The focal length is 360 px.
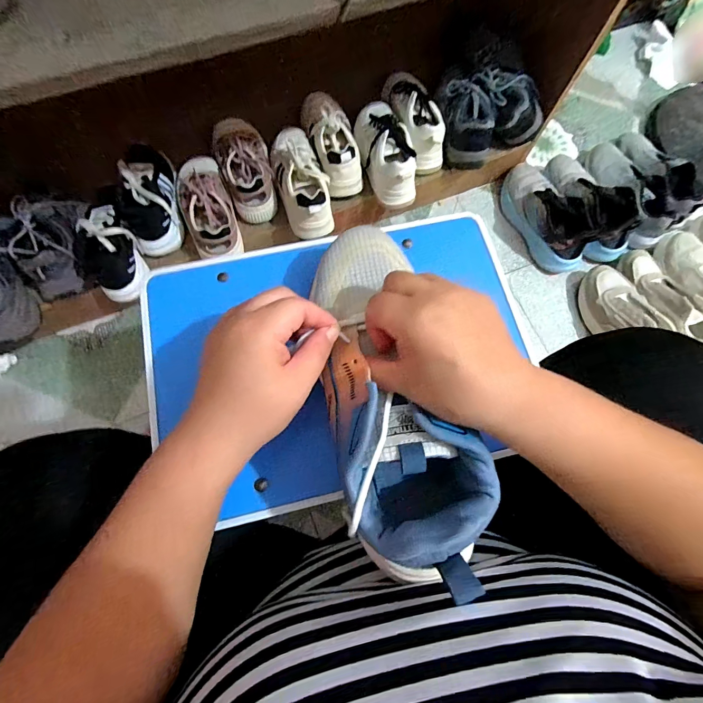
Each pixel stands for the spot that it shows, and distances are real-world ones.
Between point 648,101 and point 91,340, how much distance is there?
1.629 meters

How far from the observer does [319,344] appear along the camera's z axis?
0.778ft

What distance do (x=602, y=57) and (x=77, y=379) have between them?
1.620 m

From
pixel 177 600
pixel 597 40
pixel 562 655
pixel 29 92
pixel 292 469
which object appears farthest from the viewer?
pixel 597 40

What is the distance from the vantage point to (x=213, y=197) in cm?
66.0

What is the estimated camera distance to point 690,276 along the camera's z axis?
788mm

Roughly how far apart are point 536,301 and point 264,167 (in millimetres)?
669

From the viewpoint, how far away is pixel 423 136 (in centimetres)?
72.0

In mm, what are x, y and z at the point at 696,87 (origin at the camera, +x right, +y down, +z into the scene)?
(969, -741, 1000)

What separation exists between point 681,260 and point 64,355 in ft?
4.521

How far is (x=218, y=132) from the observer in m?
0.772

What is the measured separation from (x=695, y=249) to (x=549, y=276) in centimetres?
32.4

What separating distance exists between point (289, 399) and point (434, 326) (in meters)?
0.098

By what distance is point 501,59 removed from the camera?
2.447 ft

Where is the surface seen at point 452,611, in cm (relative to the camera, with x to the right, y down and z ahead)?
(5.9, 15.2, 20.9)

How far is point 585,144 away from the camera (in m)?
0.953

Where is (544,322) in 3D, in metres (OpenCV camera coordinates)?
(0.444, -0.067, 0.818)

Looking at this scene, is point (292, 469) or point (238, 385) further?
point (292, 469)

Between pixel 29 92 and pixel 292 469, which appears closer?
pixel 292 469

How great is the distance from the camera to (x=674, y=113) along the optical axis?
98.0 centimetres

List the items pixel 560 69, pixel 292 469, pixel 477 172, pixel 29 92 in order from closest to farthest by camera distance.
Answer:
pixel 292 469
pixel 29 92
pixel 560 69
pixel 477 172

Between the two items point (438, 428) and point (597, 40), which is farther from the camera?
point (597, 40)

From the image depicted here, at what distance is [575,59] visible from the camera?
2.192ft
